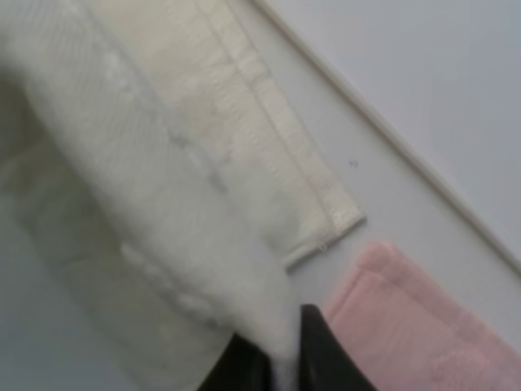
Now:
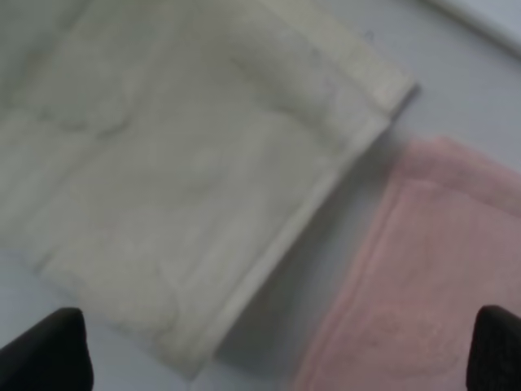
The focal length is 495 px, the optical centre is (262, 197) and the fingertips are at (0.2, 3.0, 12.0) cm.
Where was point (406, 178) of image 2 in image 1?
[364, 269]
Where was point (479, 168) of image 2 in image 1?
[413, 272]
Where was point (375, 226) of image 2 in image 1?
[336, 298]
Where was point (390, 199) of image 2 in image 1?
[351, 282]
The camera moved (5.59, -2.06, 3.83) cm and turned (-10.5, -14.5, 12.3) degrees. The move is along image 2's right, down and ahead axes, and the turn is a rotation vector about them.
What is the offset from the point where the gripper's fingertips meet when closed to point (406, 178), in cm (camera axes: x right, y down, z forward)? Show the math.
Match in image 1: (364, 269)
Lens distortion: small
Corrected for the turn = (364, 269) rotated by (10.5, 14.5, -12.3) degrees = (508, 141)
Disparity in x = 508 - 406 = 102 px
Pixels from centre = 508 - 262 = 246 px
Depth = (focal length * move right - pixels from centre * move ahead) / disparity = (495 * 5.59 - 246 * 3.83) / 102 = (2767.05 - 942.18) / 102 = 1824.87 / 102 = 17.9 cm
Right of the camera = (x - centre x) * depth / focal length = (406 - 262) * 17.9 / 495 = 5.2 cm
Down from the camera = (y - centre y) * depth / focal length = (178 - 197) * 17.9 / 495 = -0.7 cm
Offset = (right, down, depth) - fingertips = (5.2, -0.7, 17.9) - (0.2, 3.0, 12.0) = (5.0, -3.7, 5.9) cm
Would closing now pinch that exact spot? no
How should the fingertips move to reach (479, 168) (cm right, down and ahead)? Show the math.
Match in image 1: (413, 272)
Lens distortion: small
Corrected for the turn = (413, 272) rotated by (10.5, 14.5, -12.3) degrees = (567, 132)
Disparity in x = 567 - 479 = 88 px
Pixels from centre = 567 - 262 = 305 px
Depth = (focal length * move right - pixels from centre * move ahead) / disparity = (495 * 5.59 - 305 * 3.83) / 88 = (2767.05 - 1168.15) / 88 = 1598.9 / 88 = 18.2 cm
Right of the camera = (x - centre x) * depth / focal length = (479 - 262) * 18.2 / 495 = 8.0 cm
Down from the camera = (y - centre y) * depth / focal length = (168 - 197) * 18.2 / 495 = -1.1 cm
Offset = (right, down, depth) - fingertips = (8.0, -1.1, 18.2) - (0.2, 3.0, 12.0) = (7.8, -4.1, 6.2) cm
Would closing now pinch that exact spot? no
